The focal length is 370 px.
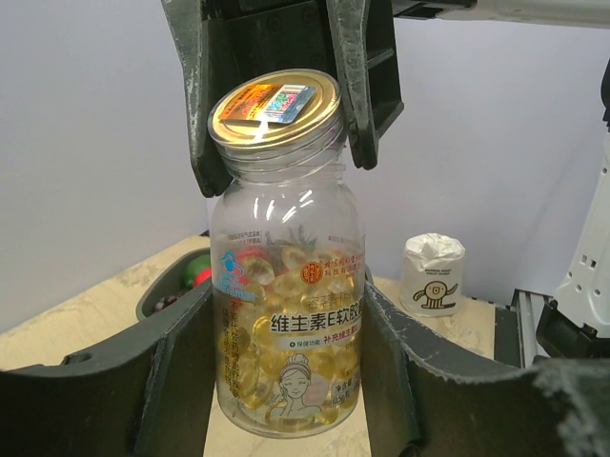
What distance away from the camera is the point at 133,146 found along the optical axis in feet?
2.400

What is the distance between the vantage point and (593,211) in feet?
1.132

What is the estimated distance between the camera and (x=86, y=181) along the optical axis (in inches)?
25.81

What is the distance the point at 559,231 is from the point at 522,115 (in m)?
0.212

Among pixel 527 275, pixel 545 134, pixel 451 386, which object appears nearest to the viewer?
pixel 451 386

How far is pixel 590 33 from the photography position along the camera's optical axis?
0.528m

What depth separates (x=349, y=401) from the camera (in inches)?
4.67

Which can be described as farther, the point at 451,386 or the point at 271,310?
the point at 271,310

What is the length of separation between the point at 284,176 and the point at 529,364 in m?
0.571

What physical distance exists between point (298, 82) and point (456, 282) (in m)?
0.573

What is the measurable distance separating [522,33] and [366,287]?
61.5cm

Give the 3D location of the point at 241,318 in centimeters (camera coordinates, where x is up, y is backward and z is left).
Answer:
(-2.5, -10.6, 2.0)

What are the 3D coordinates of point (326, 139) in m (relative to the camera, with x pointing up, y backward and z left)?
(0.025, -0.102, -0.004)

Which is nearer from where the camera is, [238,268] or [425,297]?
[238,268]

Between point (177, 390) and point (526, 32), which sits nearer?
point (177, 390)

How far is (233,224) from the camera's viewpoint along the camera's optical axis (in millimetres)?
105

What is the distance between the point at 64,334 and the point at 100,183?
27.3 cm

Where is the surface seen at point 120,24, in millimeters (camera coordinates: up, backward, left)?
(369, -653, 339)

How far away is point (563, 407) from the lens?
3.4 cm

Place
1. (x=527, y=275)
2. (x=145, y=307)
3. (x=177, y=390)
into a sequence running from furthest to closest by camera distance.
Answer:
(x=527, y=275), (x=145, y=307), (x=177, y=390)

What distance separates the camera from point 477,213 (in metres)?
0.683

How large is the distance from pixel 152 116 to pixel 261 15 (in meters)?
0.687

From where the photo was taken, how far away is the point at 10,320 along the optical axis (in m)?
0.589
